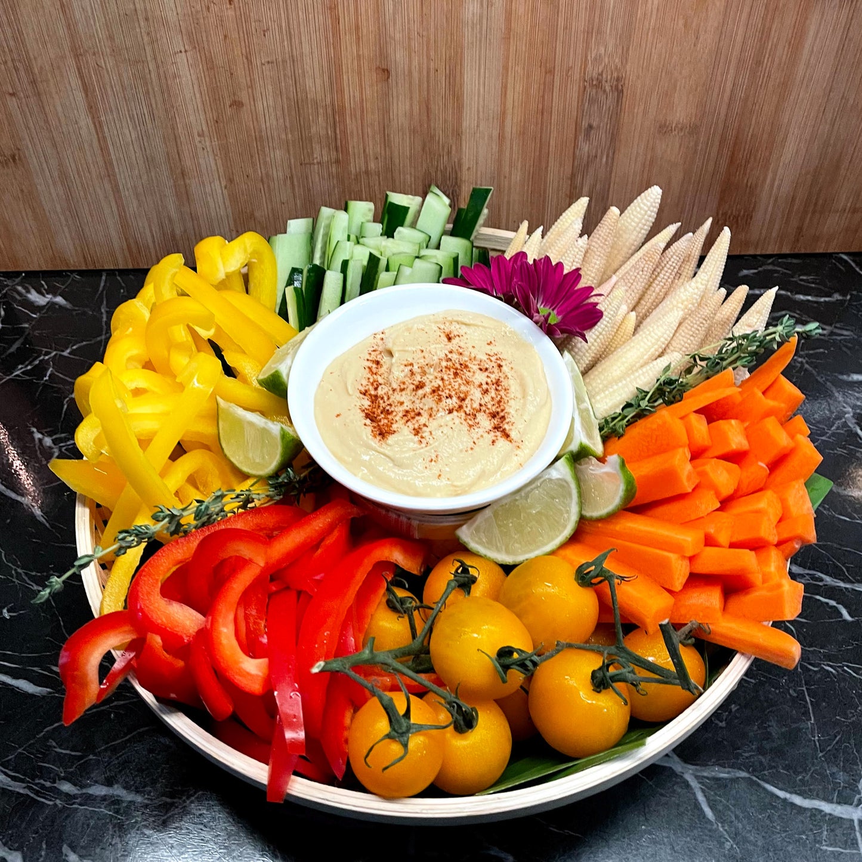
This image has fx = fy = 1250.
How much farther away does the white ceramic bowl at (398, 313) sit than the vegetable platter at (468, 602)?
The depth of the white ceramic bowl at (398, 313) exceeds that of the vegetable platter at (468, 602) by 10.8 cm.

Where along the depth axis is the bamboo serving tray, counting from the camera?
From the viewpoint of this photo, the bamboo serving tray is 47.2 cm away.

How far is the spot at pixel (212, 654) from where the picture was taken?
The camera sees the spot at pixel (212, 654) at a depth of 47.8 cm.

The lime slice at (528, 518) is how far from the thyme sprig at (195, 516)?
Straight-line distance, the thyme sprig at (195, 516) to the lime slice at (528, 518): 13.9 cm.

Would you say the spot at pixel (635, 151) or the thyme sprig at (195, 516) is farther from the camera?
Of the spot at pixel (635, 151) and the thyme sprig at (195, 516), the one with the larger depth is the spot at pixel (635, 151).

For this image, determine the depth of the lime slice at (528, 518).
The z-distance from the camera to the lime slice at (528, 518) is 53.2 cm.

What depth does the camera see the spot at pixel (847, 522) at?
The spot at pixel (847, 522) sits 62.6 cm from the camera.

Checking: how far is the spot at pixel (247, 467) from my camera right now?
From where the picture was taken, the spot at pixel (247, 467) is about 54.4 cm away.

